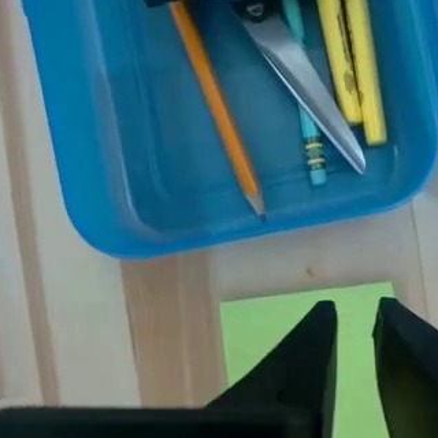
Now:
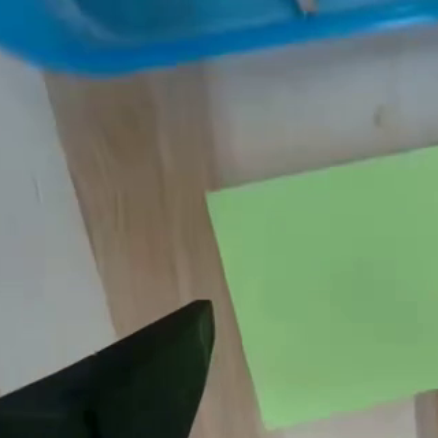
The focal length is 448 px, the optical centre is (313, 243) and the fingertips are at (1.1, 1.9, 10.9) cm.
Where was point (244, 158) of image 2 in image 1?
[228, 294]
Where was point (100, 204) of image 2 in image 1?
[140, 321]
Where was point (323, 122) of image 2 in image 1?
[276, 275]
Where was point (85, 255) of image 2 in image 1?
[127, 349]
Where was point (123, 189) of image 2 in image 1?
[156, 313]
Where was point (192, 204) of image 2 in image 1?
[195, 322]
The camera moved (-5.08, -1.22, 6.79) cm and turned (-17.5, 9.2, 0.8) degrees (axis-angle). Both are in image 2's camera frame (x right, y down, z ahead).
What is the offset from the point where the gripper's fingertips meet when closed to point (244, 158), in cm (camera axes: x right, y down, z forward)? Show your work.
Same point in image 1: (228, 294)
Lens distortion: small
With the camera's turn undone = (228, 294) rotated by (17.5, -9.2, -0.8) degrees = (148, 157)
Shift in x = 148 - 244 = -96 px
Pixels from centre = 148 - 313 = -165 px
Depth = (focal length · move right - pixels from centre · move ahead) / shift = (448 · (-5.08) - (-165) · 6.79) / (-96) = (-2275.84 - (-1120.35)) / (-96) = -1155.49 / (-96) = 12.0 cm
Right of the camera = (x - centre x) · depth / focal length = (244 - 313) · 12.0 / 448 = -1.8 cm
Down from the camera = (y - centre y) · depth / focal length = (158 - 243) · 12.0 / 448 = -2.3 cm
Offset = (right, down, depth) - fingertips = (-1.8, -2.3, 12.0) - (1.1, 1.9, 10.9) = (-2.9, -4.2, 1.1) cm
Between the fingers? no
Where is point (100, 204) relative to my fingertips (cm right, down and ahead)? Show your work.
Same point in image 1: (140, 321)
Lens distortion: small
With the camera's turn undone = (140, 321) rotated by (17.5, -9.2, -0.8) degrees = (53, 187)
Shift in x = 53 - 100 = -47 px
Pixels from centre = 53 - 313 = -260 px
Depth = (focal length · move right - pixels from centre · move ahead) / shift = (448 · (-5.08) - (-260) · 6.79) / (-47) = (-2275.84 - (-1765.4)) / (-47) = -510.44 / (-47) = 10.9 cm
Right of the camera = (x - centre x) · depth / focal length = (100 - 313) · 10.9 / 448 = -5.2 cm
Down from the camera = (y - centre y) · depth / focal length = (204 - 243) · 10.9 / 448 = -0.9 cm
Offset = (right, down, depth) - fingertips = (-5.2, -0.9, 10.9) - (1.1, 1.9, 10.9) = (-6.3, -2.8, 0.0) cm
Between the fingers? no
